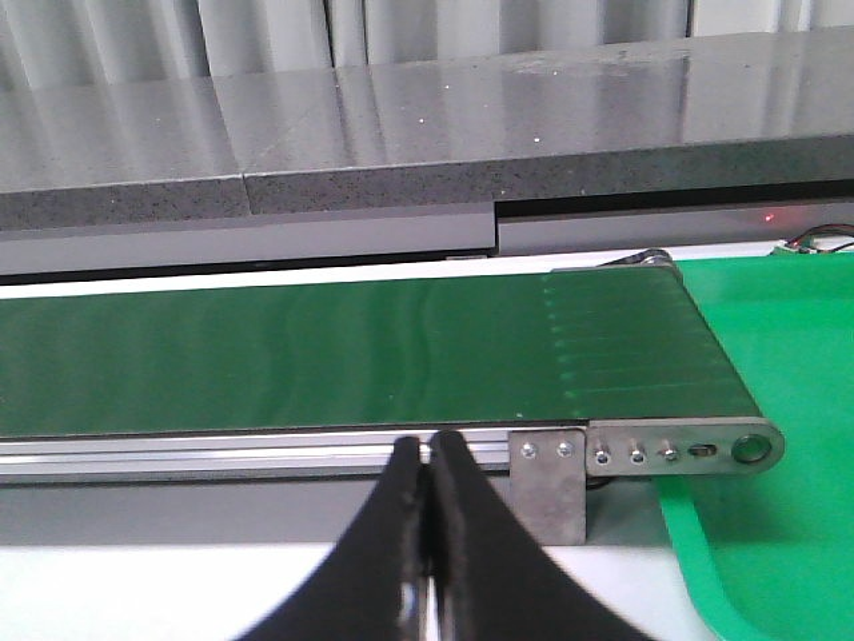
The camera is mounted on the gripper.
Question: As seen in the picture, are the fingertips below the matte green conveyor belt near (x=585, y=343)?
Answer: yes

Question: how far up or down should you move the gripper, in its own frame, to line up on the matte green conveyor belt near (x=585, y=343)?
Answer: 6.9 cm down

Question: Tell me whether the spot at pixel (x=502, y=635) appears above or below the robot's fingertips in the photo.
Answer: below

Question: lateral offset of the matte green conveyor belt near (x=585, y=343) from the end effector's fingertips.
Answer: 8.0 cm to the right

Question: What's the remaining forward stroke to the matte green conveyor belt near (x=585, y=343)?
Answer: around 21.8 cm

